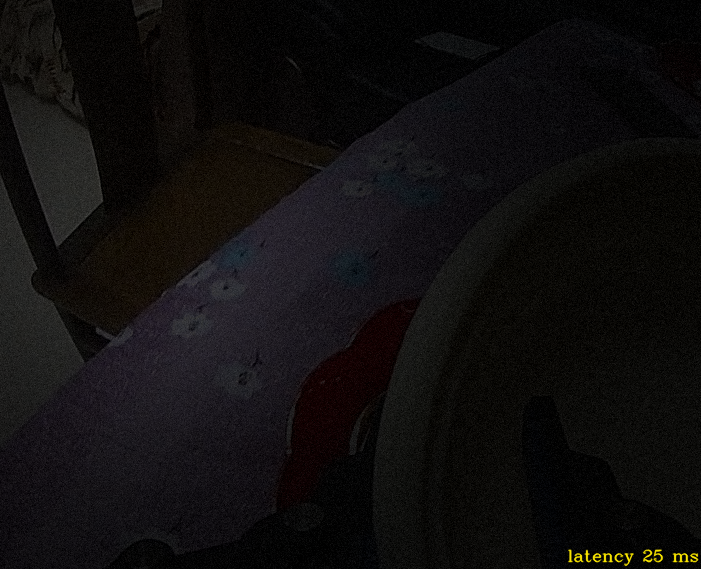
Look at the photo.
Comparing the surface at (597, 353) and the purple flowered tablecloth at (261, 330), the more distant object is the purple flowered tablecloth at (261, 330).
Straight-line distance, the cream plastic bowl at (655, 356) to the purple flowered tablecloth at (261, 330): 18.9 centimeters.
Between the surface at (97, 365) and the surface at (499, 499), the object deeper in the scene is the surface at (97, 365).
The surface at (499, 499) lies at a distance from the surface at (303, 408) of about 10.1 centimeters.
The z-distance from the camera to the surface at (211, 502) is 21.1 centimeters.
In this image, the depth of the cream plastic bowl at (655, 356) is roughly 13.1 centimeters.
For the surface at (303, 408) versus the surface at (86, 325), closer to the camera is the surface at (303, 408).
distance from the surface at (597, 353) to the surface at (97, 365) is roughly 23.2 centimeters
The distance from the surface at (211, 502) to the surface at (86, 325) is 58.7 centimeters.
